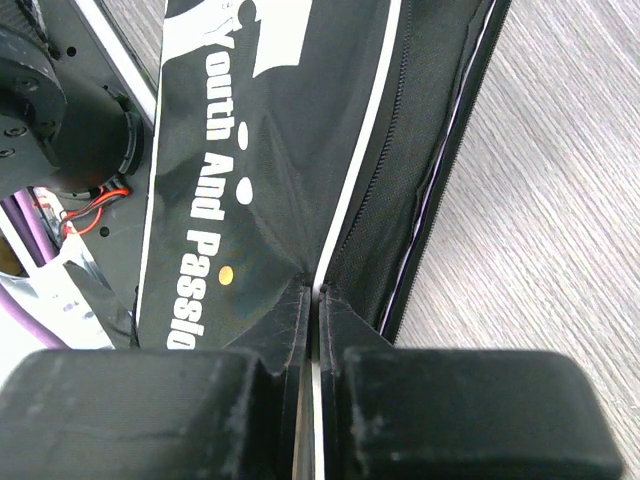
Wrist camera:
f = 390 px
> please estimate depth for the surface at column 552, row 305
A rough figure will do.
210mm
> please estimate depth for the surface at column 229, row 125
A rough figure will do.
181mm
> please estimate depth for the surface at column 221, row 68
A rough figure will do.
183mm
